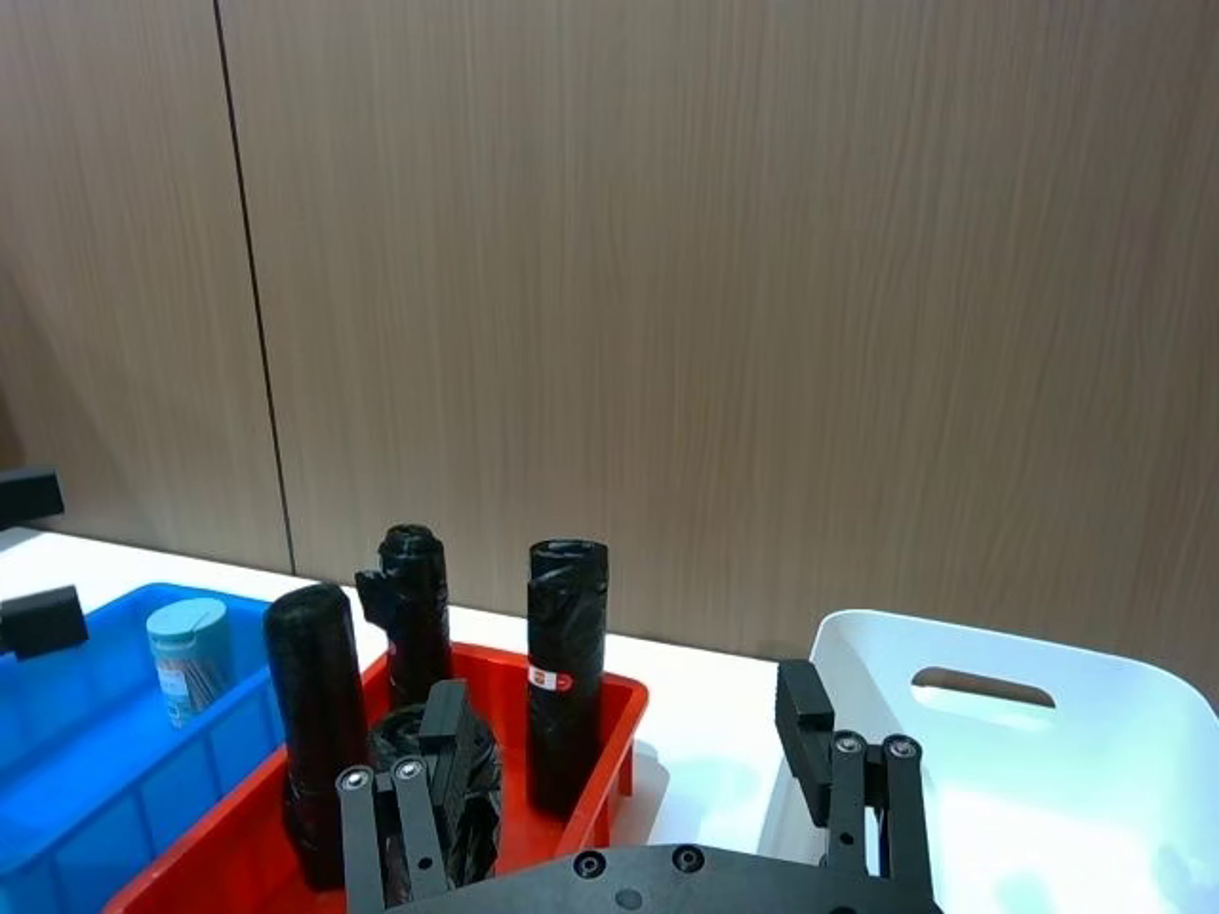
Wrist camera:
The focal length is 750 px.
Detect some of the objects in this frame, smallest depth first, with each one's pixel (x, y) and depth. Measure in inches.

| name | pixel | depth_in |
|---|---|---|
| black plastic bag roll | [473, 854] | 9.5 |
| black plastic bag roll | [315, 673] | 14.2 |
| red plastic bin | [239, 857] | 14.5 |
| black plastic bag roll | [568, 583] | 16.4 |
| white plastic bin | [1105, 800] | 16.8 |
| black plastic bag roll | [406, 596] | 17.5 |
| blue plastic bin | [98, 783] | 18.8 |

